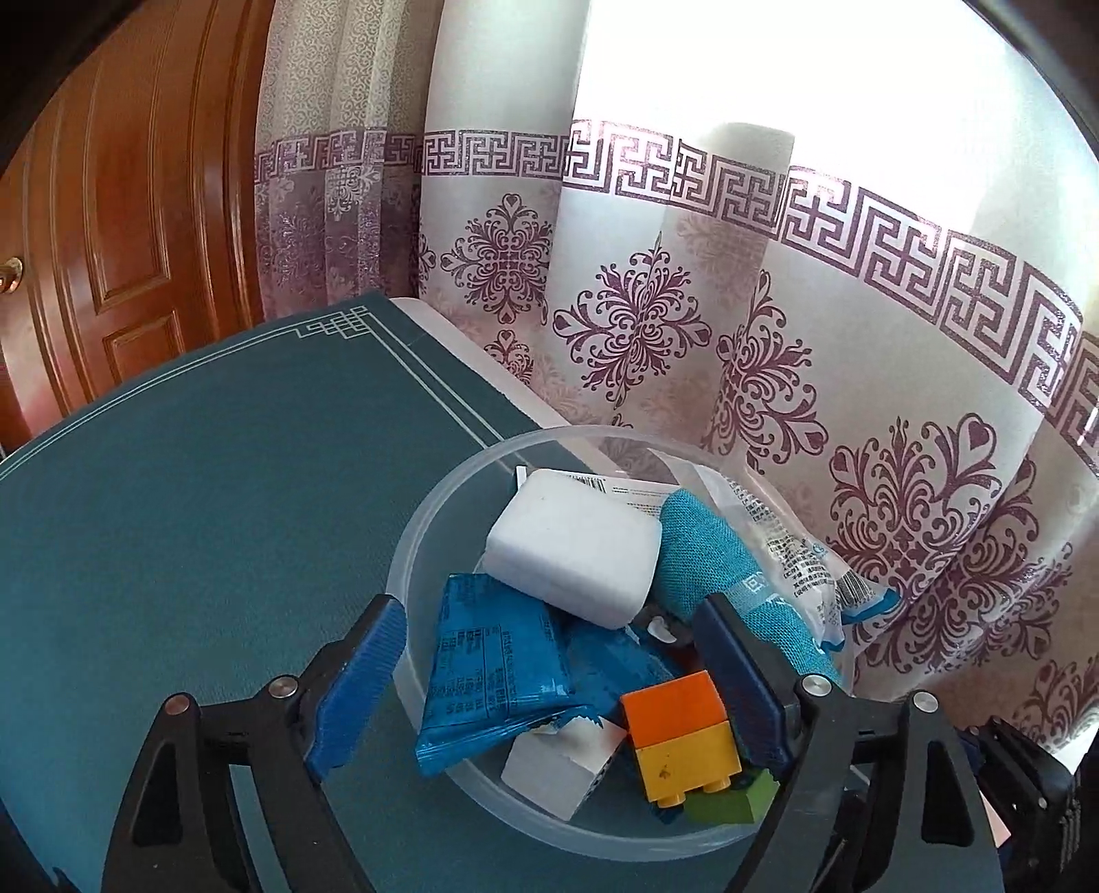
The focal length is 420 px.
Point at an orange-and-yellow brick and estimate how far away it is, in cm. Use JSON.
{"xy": [681, 732], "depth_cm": 11.2}
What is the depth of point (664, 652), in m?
0.156
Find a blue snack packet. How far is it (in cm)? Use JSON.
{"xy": [492, 677], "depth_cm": 11.8}
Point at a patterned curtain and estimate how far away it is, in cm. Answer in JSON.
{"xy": [756, 310], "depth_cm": 21.1}
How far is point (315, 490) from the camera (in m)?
0.226
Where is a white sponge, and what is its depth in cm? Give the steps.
Pixel: (574, 547)
Opposite edges: (503, 511), (650, 587)
Size in the image = √((650 - 503)² + (587 - 511)²) = 165 px
True size ≈ 6.0 cm
Depth = focal length · true size / size in the image = 420 · 6.0 / 165 = 15.3 cm
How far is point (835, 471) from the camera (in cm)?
20.1
